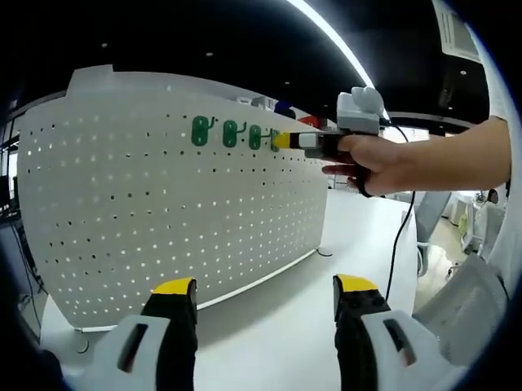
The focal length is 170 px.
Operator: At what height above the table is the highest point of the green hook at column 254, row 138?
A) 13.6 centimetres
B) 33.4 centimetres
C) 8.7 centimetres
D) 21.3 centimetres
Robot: B)
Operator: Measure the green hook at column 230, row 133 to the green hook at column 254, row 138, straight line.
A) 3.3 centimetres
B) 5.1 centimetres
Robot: B)
